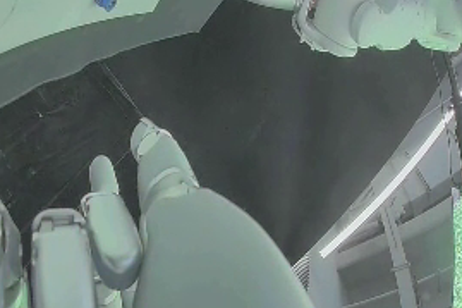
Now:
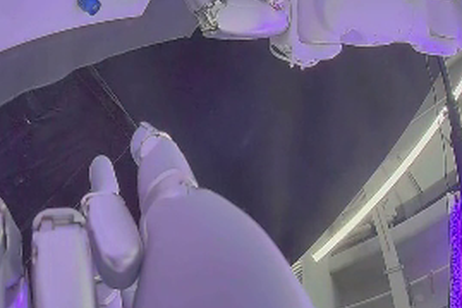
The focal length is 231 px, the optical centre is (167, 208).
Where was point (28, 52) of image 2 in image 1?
[48, 45]
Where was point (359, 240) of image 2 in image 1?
[367, 237]
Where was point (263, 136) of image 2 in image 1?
[271, 131]
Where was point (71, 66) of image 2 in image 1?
[86, 60]
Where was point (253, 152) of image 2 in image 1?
[261, 147]
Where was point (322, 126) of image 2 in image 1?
[329, 122]
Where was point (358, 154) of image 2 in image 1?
[364, 150]
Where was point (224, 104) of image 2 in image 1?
[232, 99]
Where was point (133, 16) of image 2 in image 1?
[145, 12]
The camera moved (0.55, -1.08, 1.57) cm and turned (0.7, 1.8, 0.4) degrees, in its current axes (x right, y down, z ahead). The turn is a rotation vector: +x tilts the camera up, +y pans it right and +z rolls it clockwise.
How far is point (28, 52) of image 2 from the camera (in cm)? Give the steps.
In image 1: (48, 45)
Lens distortion: too large to triangulate
Depth ≈ 20.7 cm
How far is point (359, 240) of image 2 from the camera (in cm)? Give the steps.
In image 1: (367, 237)
Lens distortion: too large to triangulate
Depth ≈ 214.2 cm
